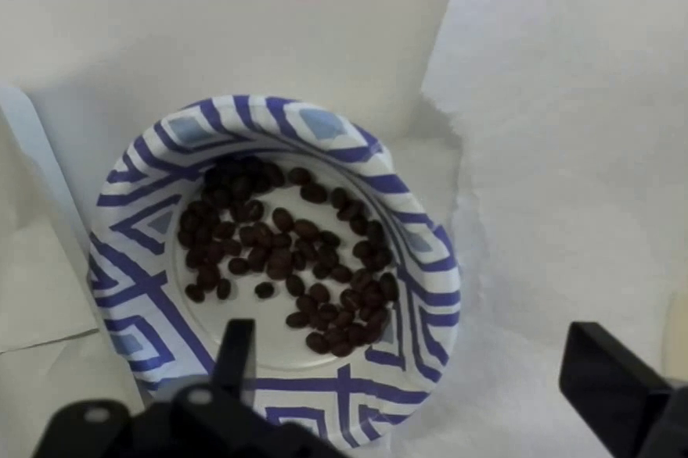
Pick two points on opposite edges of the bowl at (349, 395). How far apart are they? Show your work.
Actual span ≈ 14.4 cm
Edge pixels: (96, 206), (459, 316)
Span in pixels = √((459 − 96)² + (316 − 206)²) = 379 px
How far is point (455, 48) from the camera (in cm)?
20.3
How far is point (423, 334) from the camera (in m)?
0.215
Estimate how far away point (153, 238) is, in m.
0.248
